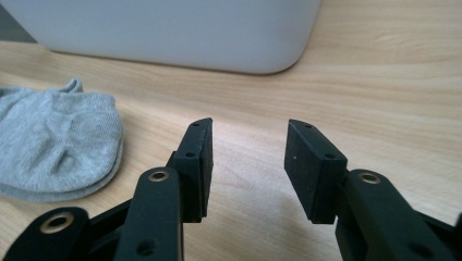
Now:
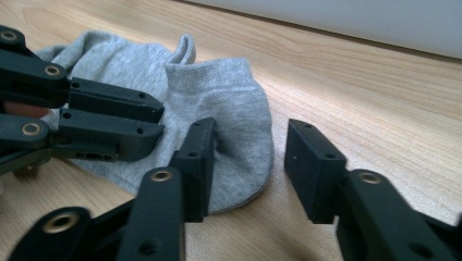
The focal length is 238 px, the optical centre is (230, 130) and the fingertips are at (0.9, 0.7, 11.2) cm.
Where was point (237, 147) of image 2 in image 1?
[93, 149]
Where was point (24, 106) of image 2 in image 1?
out of view
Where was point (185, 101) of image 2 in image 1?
[63, 118]
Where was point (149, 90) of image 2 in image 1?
[37, 116]
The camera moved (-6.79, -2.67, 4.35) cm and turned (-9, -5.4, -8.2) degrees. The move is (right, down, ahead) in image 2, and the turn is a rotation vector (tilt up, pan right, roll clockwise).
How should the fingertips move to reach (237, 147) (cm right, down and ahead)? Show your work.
In image 1: (93, 149)
Lens distortion: small
With the camera's turn undone = (93, 149) rotated by (9, 5.4, 8.2) degrees = (122, 94)
Shift in x = 122 - 237 = -115 px
Pixels from centre = 122 - 230 = -108 px
Depth = (focal length · move right - pixels from centre · move ahead) / shift = (238 · (-6.79) - (-108) · 4.35) / (-115) = (-1616.02 - (-469.8)) / (-115) = -1146.22 / (-115) = 10.0 cm
Right of the camera = (x - centre x) · depth / focal length = (237 - 230) · 10.0 / 238 = 0.3 cm
Down from the camera = (y - centre y) · depth / focal length = (147 - 130) · 10.0 / 238 = 0.7 cm
From the fingertips = (right, down, depth) - fingertips = (0.3, 0.7, 10.0) - (0.9, 0.7, 11.2) = (-0.6, 0.0, -1.2) cm
Would closing now pinch that exact spot? yes
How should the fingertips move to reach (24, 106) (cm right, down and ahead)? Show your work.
In image 1: out of view, so can't triangulate
Depth by eye ≈ 10.6 cm
Right of the camera = (x - centre x) · depth / focal length = (24 - 230) · 10.6 / 238 = -9.2 cm
Down from the camera = (y - centre y) · depth / focal length = (106 - 130) · 10.6 / 238 = -1.1 cm
From the fingertips = (right, down, depth) - fingertips = (-9.2, -1.1, 10.6) - (0.9, 0.7, 11.2) = (-10.1, -1.8, -0.6) cm
Would closing now pinch that exact spot? no
